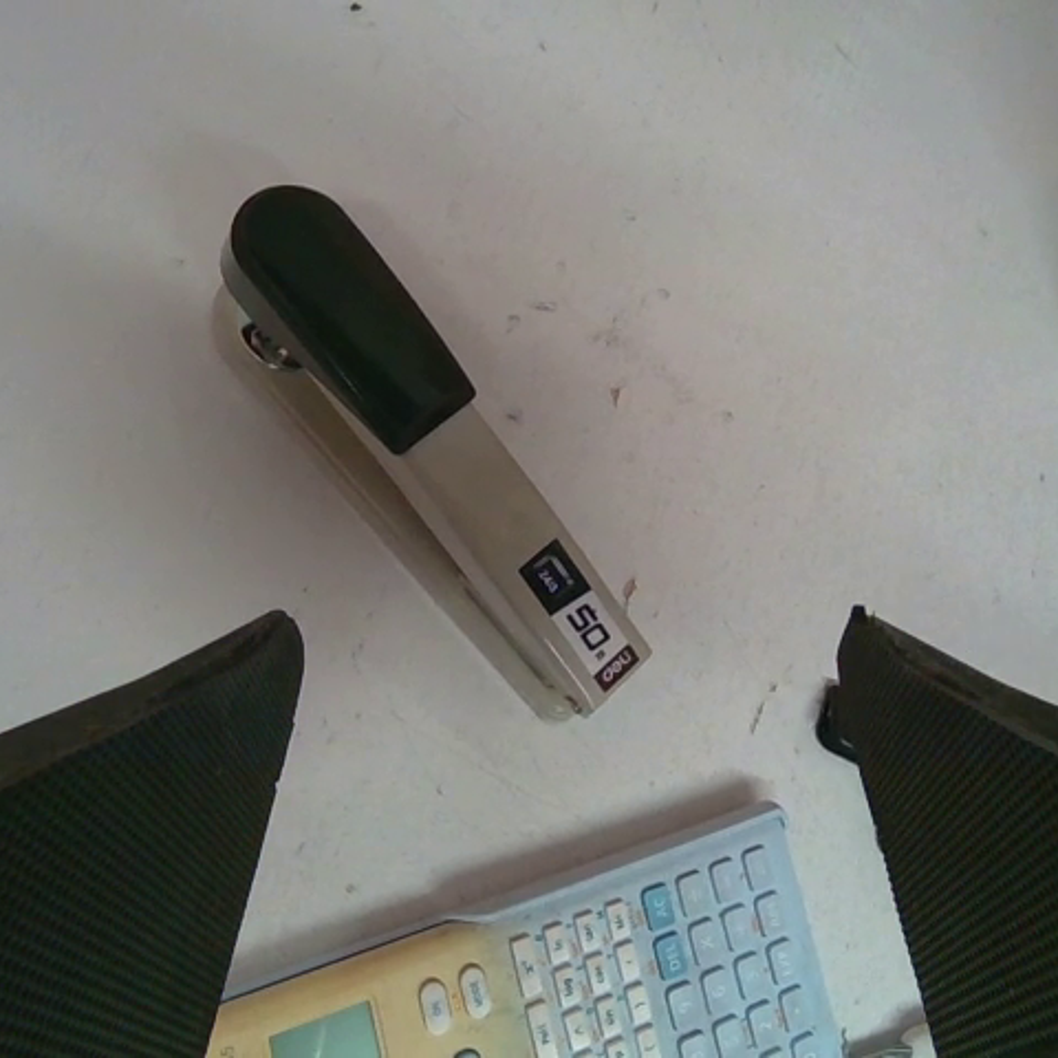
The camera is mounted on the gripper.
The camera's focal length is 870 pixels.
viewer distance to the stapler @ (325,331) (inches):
7.5
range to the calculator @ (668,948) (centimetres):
22.9
